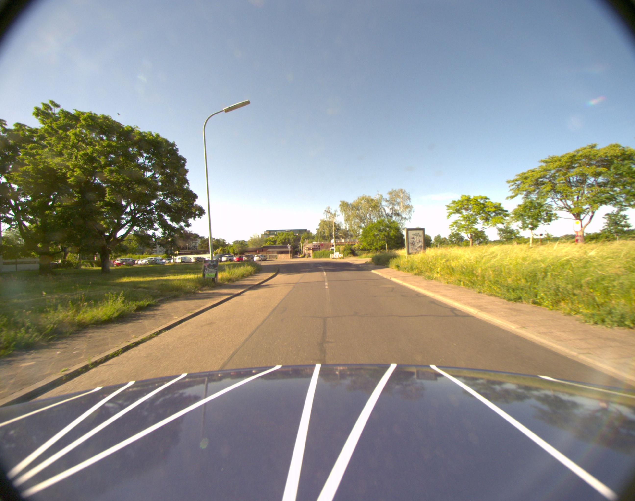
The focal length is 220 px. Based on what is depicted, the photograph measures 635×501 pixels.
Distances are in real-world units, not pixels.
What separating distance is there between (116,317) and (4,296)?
8.91m

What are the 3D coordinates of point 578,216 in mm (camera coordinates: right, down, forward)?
(29794, -4181, 25580)

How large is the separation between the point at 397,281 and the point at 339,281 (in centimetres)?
298

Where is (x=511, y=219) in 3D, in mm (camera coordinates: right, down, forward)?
(26332, -4546, 30457)

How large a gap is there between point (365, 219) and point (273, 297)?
1492 inches

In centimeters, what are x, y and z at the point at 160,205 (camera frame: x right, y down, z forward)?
(-1373, -414, 1935)

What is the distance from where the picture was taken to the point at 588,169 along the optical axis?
857 inches

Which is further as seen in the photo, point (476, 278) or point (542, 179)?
point (542, 179)

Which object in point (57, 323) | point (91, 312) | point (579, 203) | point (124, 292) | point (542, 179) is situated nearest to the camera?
point (57, 323)

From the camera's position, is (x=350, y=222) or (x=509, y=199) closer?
(x=509, y=199)

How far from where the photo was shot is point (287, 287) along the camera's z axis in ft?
35.1

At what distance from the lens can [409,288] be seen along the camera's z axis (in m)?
9.33

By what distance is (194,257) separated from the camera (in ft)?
180

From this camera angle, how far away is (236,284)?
1198 cm

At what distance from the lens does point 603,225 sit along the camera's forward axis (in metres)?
56.8

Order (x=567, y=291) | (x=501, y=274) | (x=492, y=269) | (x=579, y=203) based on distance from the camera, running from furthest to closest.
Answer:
(x=579, y=203) > (x=492, y=269) > (x=501, y=274) > (x=567, y=291)

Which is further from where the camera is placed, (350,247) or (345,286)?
(350,247)

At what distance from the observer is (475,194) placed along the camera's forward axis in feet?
136

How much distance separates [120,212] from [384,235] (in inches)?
1243

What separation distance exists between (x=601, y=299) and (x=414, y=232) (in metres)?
12.6

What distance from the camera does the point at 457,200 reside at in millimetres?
42634

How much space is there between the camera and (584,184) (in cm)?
2544

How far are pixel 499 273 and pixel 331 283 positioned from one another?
21.9 feet
